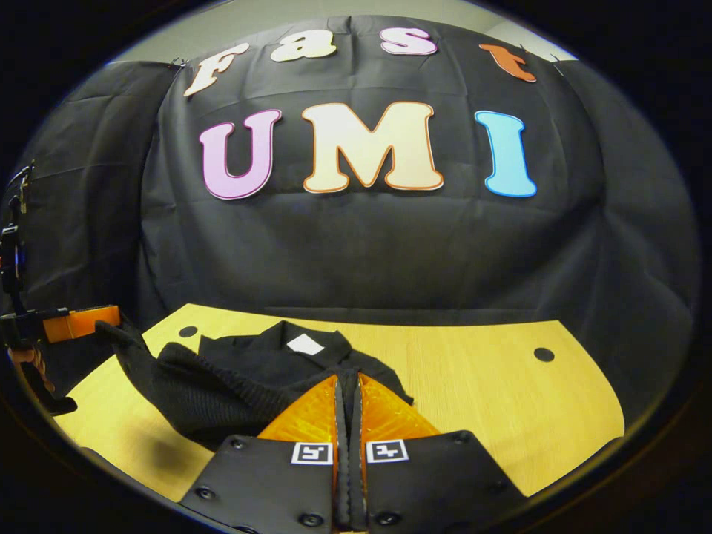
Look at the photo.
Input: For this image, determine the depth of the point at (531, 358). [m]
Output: 0.354 m
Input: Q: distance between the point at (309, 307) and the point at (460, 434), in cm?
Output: 65.0 cm
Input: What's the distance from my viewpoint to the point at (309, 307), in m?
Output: 0.686 m
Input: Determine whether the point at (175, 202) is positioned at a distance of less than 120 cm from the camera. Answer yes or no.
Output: yes
